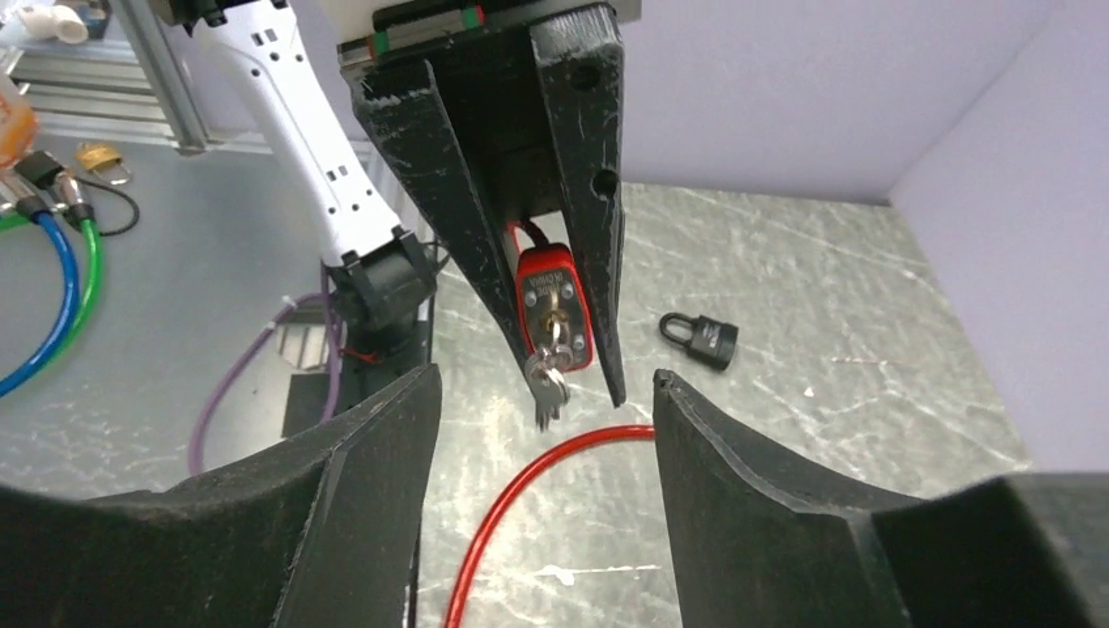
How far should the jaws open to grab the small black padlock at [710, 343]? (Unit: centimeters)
5.0 cm

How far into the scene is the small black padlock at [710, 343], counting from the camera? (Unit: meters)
0.645 m

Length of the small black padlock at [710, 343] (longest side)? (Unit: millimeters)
88 mm

